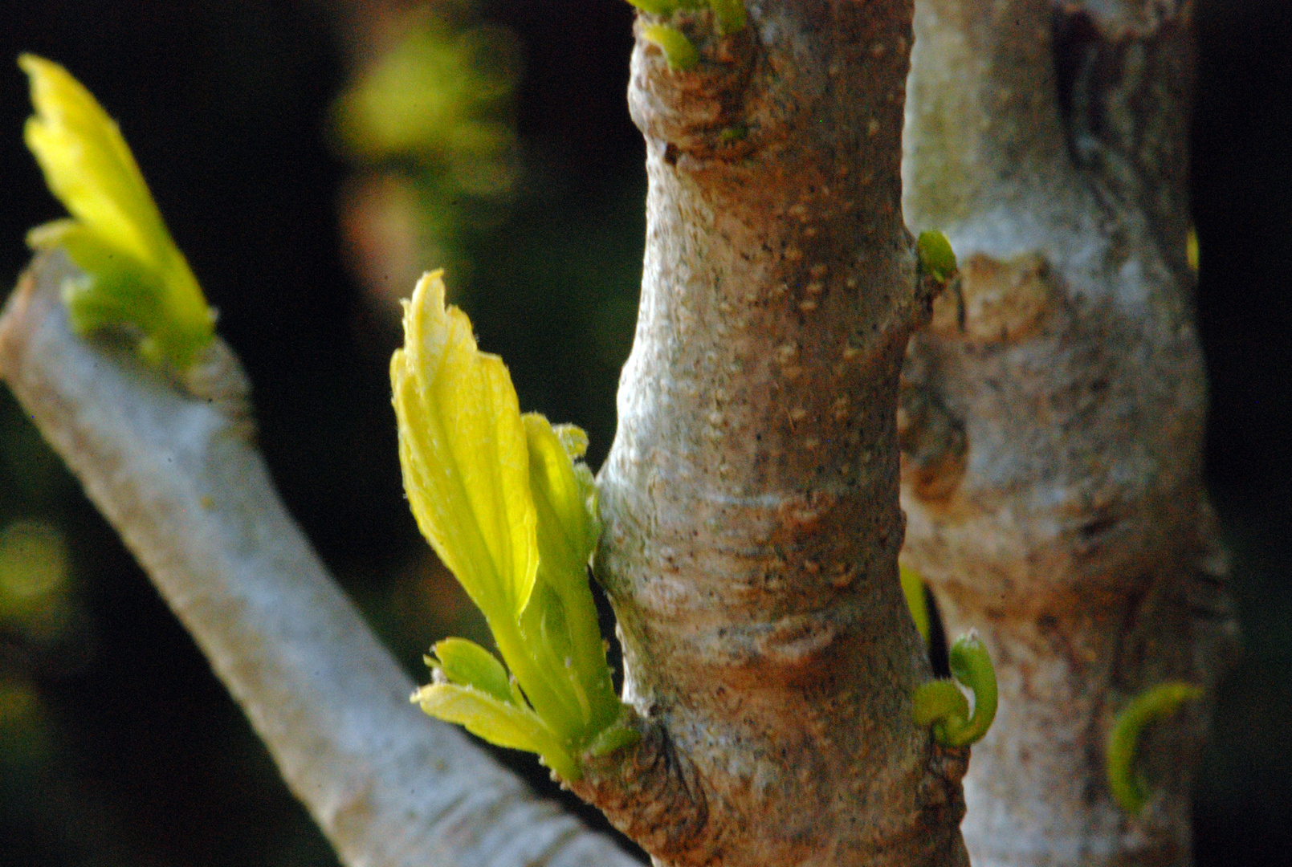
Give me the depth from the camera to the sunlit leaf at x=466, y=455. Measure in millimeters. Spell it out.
One hundred sixty-eight millimetres
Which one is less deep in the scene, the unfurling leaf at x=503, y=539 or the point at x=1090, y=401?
The unfurling leaf at x=503, y=539
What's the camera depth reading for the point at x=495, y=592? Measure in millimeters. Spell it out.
One hundred seventy-one millimetres
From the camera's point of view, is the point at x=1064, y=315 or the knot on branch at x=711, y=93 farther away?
The point at x=1064, y=315
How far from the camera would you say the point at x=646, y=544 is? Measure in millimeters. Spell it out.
One hundred seventy-eight millimetres
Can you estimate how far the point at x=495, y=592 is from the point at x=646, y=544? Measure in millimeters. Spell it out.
Sixteen millimetres
